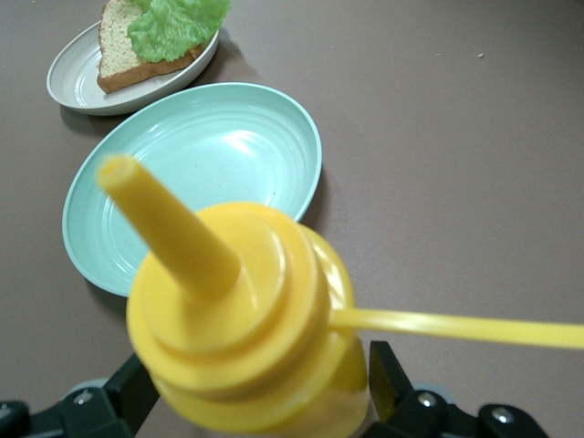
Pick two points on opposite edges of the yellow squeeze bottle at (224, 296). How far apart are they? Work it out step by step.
Real size ≈ 4.3 cm
Edges: (127, 317), (345, 272)
Size in pixels = √((345 - 127)² + (317 - 272)²) = 223 px
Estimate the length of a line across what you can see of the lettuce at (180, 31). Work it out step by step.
Real size ≈ 9.2 cm
Edges: (128, 31), (215, 31)
Size in pixels = 215 - 128 = 87 px
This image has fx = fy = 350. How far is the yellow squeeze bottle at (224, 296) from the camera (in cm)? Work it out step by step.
Distance from the camera = focal length · real size / size in pixels = 350 · 4.3 / 223 = 6.7 cm
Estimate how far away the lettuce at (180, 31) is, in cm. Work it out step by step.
Distance from the camera = focal length · real size / size in pixels = 350 · 9.2 / 87 = 37.0 cm
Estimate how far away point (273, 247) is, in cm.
6.5
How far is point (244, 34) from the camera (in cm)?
40.2
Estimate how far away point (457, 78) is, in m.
0.298
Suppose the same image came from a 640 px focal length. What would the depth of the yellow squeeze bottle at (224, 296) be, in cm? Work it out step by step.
Distance from the camera = focal length · real size / size in pixels = 640 · 4.3 / 223 = 12.3 cm
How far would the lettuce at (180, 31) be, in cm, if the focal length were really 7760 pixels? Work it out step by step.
Distance from the camera = focal length · real size / size in pixels = 7760 · 9.2 / 87 = 820.6 cm
